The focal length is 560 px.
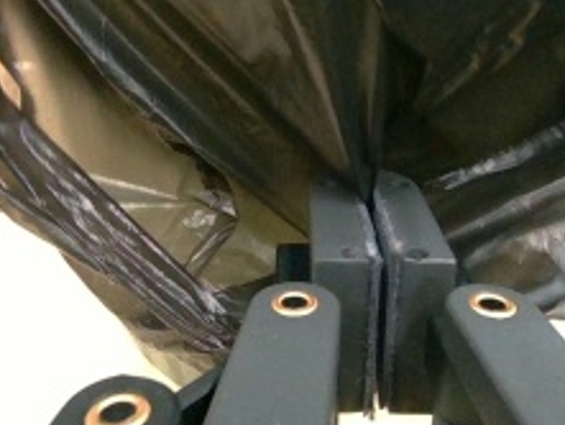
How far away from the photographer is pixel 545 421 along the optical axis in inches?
2.05

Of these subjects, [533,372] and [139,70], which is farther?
[139,70]

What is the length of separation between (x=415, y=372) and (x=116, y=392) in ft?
0.146

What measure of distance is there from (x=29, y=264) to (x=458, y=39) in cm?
22.5

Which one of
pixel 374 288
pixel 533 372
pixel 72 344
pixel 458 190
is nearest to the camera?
pixel 533 372

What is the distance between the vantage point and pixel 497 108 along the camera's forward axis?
0.315ft

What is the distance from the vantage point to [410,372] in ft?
0.274

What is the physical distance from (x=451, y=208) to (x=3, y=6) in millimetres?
89

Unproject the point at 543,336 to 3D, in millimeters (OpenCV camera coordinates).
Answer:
(30, 14, 63)

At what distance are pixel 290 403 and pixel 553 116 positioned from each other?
0.074 metres

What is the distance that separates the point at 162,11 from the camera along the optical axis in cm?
9.1

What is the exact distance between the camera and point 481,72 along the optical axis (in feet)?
0.302

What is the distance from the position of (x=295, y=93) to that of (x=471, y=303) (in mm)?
44

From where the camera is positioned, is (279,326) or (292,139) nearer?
(279,326)

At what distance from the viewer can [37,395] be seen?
0.216 m

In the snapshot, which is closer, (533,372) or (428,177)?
(533,372)

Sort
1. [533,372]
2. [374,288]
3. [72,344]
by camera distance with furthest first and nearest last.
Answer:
[72,344] → [374,288] → [533,372]

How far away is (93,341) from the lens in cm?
23.2

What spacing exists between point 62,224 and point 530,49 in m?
0.092

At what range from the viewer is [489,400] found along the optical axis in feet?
0.194

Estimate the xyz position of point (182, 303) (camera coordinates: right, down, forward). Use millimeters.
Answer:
(-20, 18, 116)

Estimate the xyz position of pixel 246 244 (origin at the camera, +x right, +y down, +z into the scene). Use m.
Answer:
(-0.008, 0.007, 0.125)

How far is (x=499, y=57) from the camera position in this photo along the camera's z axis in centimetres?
9.1
